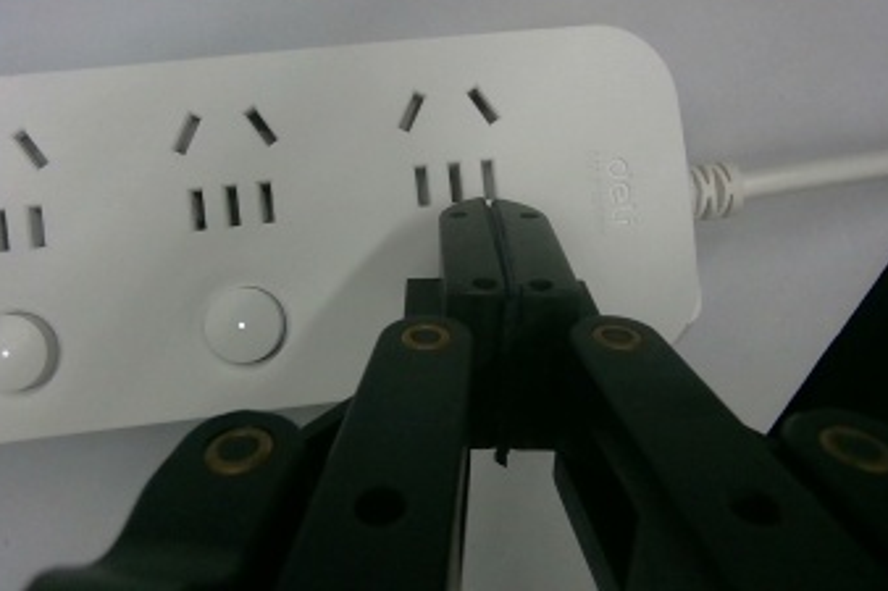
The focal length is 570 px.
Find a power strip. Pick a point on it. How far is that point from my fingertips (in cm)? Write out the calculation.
Where the fingertips would meet: at (500, 286), depth ≈ 11.2 cm
Power strip: at (164, 216), depth ≈ 10.7 cm
Forward = object depth - fingertip depth = 10.7 - 11.2 = -0.5 cm
Right of the fingertips ≈ -6.4 cm
Down from the fingertips ≈ -1.3 cm
Straight-line distance = √(forward² + right² + down²) = √((-0.5)² + (-6.4)² + (-1.3)²) = 6.5 cm
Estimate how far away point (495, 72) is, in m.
0.111
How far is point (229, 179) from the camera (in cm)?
10.8
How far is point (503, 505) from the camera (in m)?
0.141
